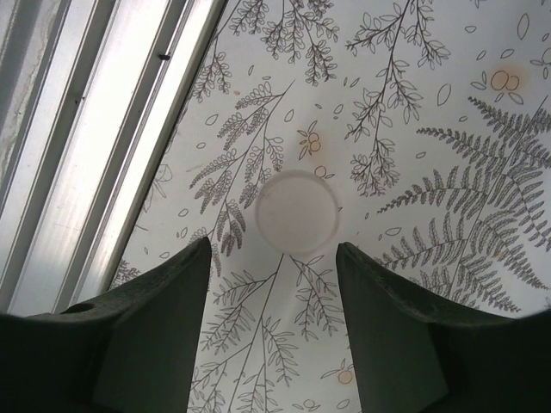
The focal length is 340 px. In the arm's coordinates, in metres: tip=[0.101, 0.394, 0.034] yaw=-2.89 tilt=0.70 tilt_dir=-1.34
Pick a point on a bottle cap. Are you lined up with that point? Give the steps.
Bottle cap: at (297, 211)
Spot straight below the gripper: (272, 235)
Offset right in the image ≈ 0.012 m
Offset up in the image ≈ 0.012 m
Image right, in the arm's axes = (cos(yaw), sin(yaw)) = (cos(-2.89), sin(-2.89)) = (-0.969, -0.249)
Image up, in the arm's axes = (-sin(yaw), cos(yaw)) = (0.249, -0.969)
Move = offset right × image right + offset up × image up = 0.012 × (-0.969, -0.249) + 0.012 × (0.249, -0.969) = (-0.009, -0.015) m
Target = tip + move = (0.101, 0.394) + (-0.009, -0.015) = (0.092, 0.379) m
Distance to move = √((-0.009)² + (-0.015)²) = 0.017 m
Lined up (within 0.02 m)? 0.017 < 0.02, so yes
